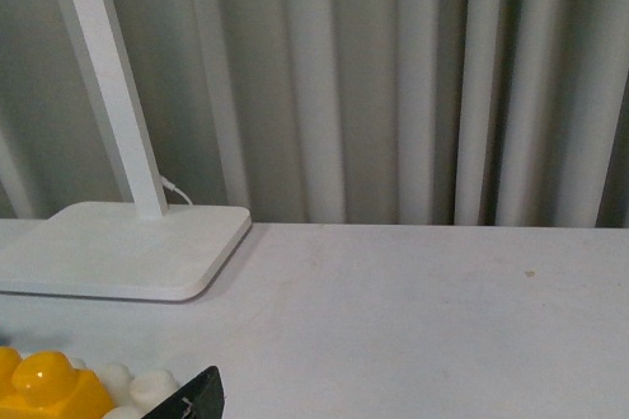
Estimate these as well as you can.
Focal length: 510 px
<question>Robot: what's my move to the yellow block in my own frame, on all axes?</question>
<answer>6.8 in to the left, 4.2 in down and 4.0 in forward</answer>
